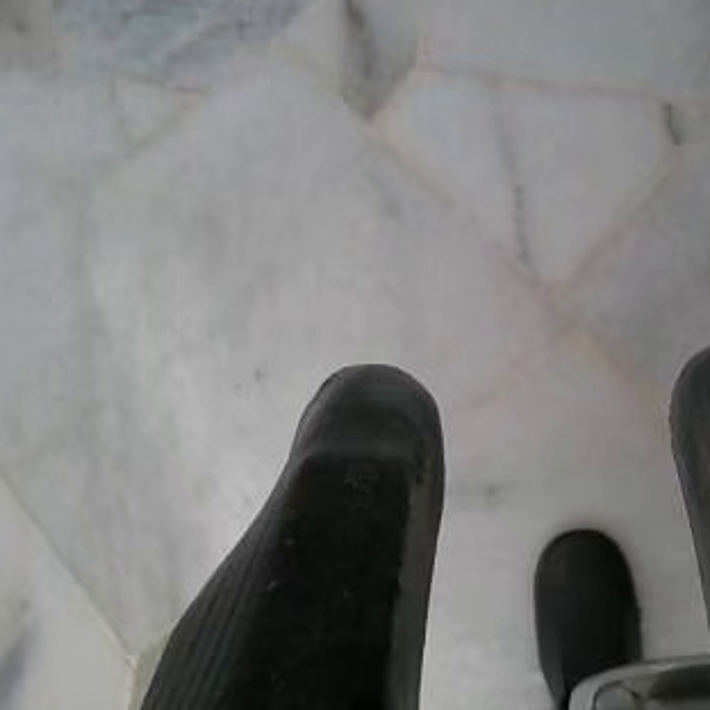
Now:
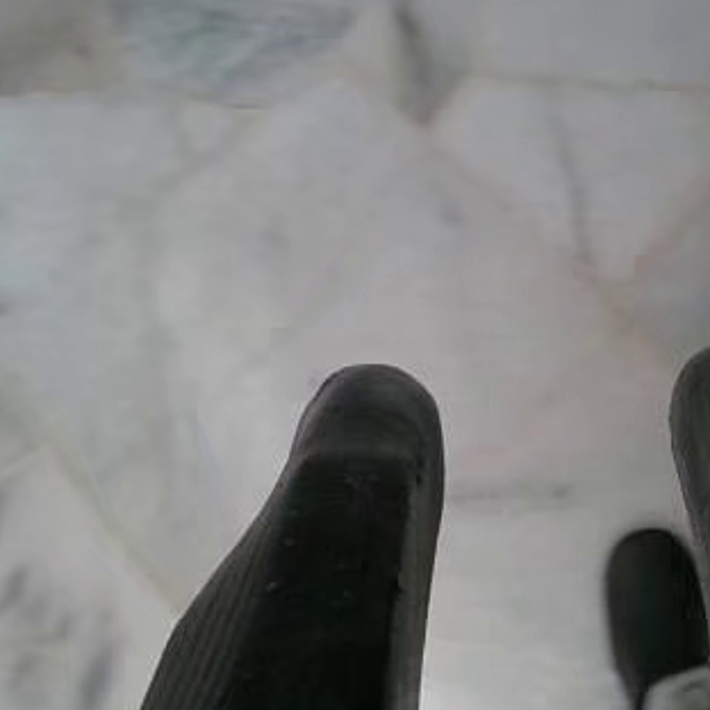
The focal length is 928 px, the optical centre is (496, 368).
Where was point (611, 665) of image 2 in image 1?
[536, 666]
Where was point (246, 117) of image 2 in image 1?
[187, 101]
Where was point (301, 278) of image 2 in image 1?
[237, 267]
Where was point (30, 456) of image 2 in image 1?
out of view
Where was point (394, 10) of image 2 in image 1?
[341, 0]
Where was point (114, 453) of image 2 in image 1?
[37, 440]
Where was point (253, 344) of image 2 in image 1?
[186, 333]
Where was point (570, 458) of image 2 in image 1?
[502, 457]
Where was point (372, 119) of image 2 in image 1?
[315, 109]
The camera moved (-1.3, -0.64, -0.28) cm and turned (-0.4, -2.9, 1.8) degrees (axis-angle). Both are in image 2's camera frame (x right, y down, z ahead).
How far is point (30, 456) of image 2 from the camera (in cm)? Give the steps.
In image 1: out of view, so can't triangulate
Estimated depth ≈ 71.5 cm
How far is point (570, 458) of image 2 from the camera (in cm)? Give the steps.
In image 1: (502, 457)
Lens distortion: small
Without the rotation = (502, 457) rotated by (0.4, 2.9, -1.8) degrees = (552, 450)
Shift in x = 552 - 570 = -18 px
Pixels from centre = 552 - 496 = 56 px
Depth = (focal length · move right - pixels from centre · move ahead) / shift = (928 · (-1.3) - 56 · (-0.28)) / (-18) = (-1206.4 - (-15.68)) / (-18) = -1190.72 / (-18) = 66.2 cm
